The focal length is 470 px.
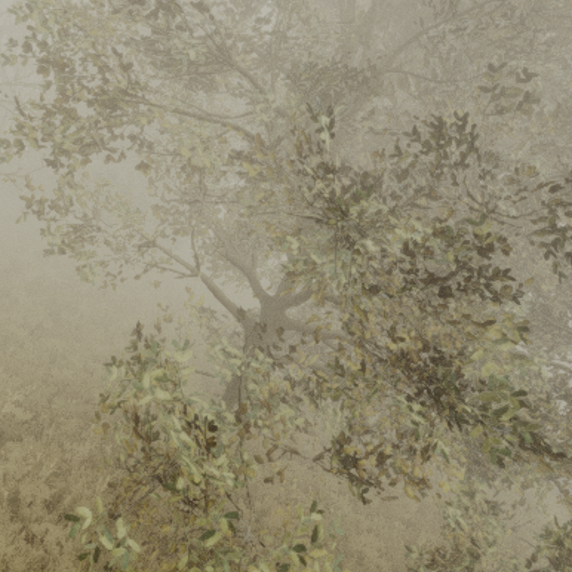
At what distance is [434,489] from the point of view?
14.2 metres

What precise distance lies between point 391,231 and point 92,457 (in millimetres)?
6828

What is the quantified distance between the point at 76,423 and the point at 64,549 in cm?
258

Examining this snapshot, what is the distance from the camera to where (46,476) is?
768 centimetres

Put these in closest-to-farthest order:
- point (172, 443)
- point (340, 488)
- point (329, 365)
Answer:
point (172, 443) → point (329, 365) → point (340, 488)

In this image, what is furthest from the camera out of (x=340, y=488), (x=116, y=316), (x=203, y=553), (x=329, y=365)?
(x=116, y=316)

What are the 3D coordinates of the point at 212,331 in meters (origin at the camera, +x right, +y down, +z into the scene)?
(-2.04, 1.15, 13.05)

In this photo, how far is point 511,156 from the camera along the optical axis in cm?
788

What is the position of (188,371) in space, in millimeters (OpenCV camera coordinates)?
(-1175, 978, 5751)

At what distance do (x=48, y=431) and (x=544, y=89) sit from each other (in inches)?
478

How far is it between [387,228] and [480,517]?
17.8 ft

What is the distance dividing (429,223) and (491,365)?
119 inches

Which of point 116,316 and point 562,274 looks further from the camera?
point 116,316

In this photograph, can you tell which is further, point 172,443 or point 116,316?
point 116,316

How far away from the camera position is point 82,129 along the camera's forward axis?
7242mm

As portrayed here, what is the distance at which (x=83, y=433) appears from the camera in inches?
360

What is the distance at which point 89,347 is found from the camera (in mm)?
12795

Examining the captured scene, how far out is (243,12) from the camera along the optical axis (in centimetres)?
947

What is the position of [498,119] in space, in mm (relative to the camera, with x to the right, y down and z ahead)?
(4558, -3646, 10191)

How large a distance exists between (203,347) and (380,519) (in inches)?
316

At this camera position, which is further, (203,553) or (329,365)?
(329,365)

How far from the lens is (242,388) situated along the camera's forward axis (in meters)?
7.74

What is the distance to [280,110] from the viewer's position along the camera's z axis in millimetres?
8367
